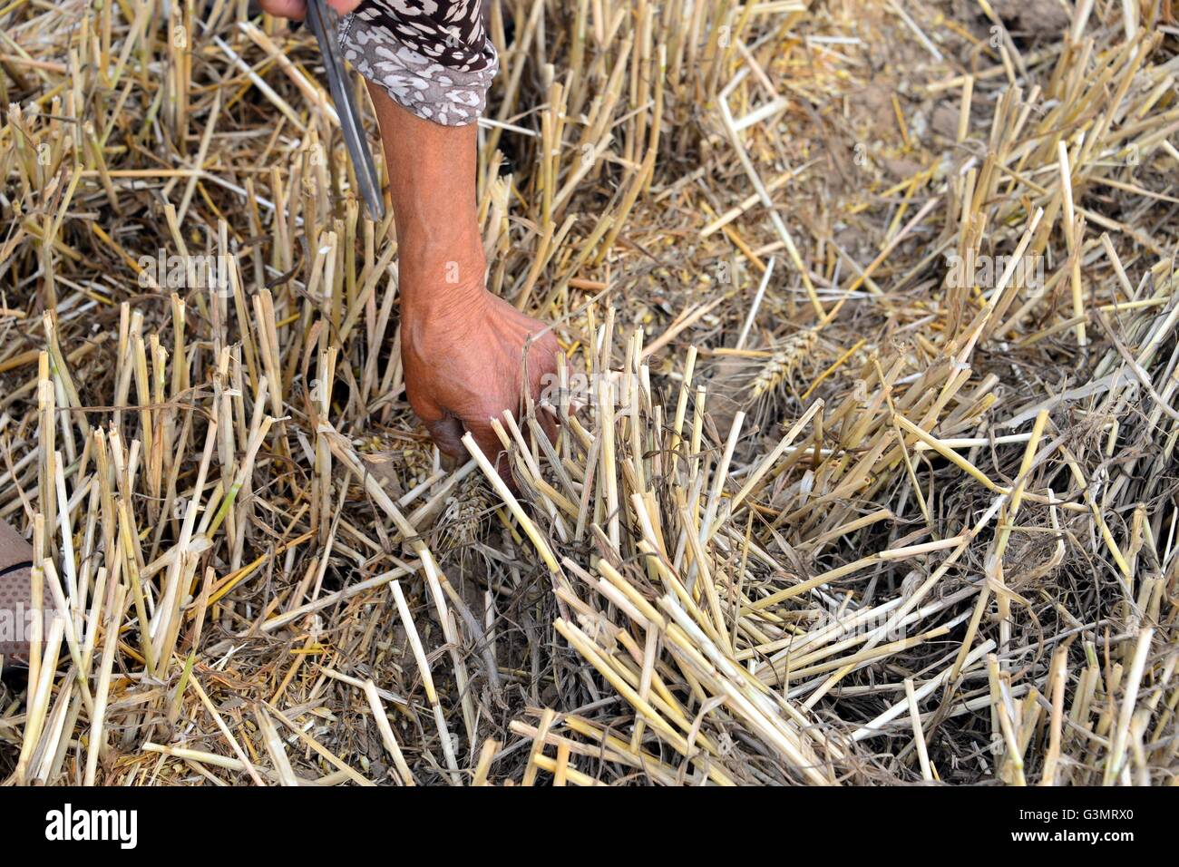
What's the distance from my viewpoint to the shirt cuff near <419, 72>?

120.7cm.

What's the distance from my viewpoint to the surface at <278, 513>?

136.2cm.

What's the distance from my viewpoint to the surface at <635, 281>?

157.5cm.

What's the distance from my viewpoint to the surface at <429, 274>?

128.5cm.

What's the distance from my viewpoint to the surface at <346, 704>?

128.4cm.

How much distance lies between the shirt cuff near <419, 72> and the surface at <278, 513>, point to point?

37.9cm.

